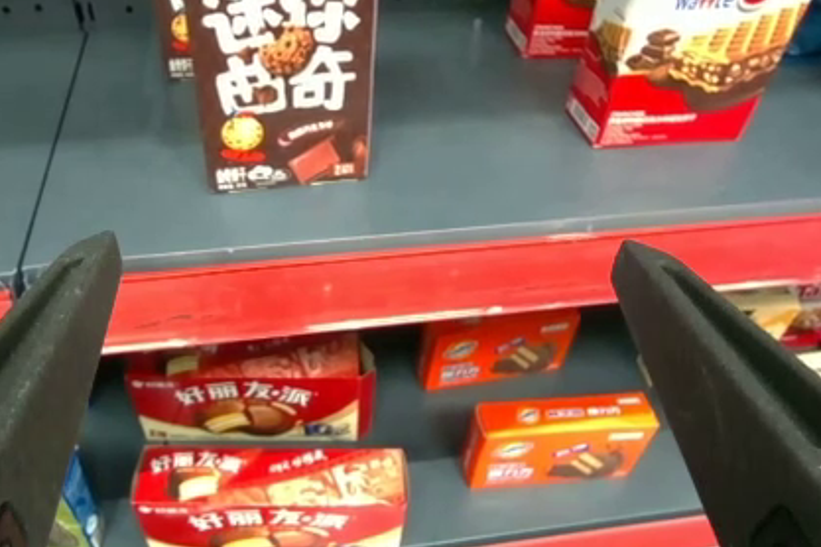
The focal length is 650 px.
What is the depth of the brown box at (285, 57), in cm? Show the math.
Physical size ~ 8.8 cm
Edges: (193, 57), (373, 57)
Size in pixels = 373 - 193 = 180 px
Distance = focal length * physical size / size in pixels = 650 * 8.8 / 180 = 31.8 cm
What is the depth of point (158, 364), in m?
0.62
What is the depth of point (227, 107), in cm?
32.4
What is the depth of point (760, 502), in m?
0.08
